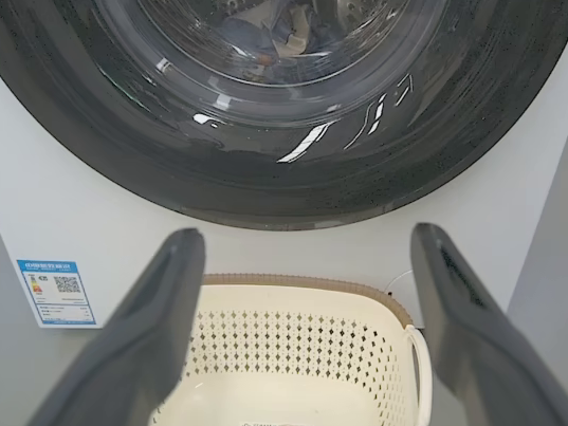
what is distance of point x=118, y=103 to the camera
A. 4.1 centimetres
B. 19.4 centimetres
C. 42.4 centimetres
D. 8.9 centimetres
C.
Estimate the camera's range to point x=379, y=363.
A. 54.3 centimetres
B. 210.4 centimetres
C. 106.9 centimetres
A.
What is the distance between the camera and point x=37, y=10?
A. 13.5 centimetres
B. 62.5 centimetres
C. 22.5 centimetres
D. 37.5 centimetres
D.
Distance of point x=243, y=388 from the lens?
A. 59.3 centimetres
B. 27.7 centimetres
A.
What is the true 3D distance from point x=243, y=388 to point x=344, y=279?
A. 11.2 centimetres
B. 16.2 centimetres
B.
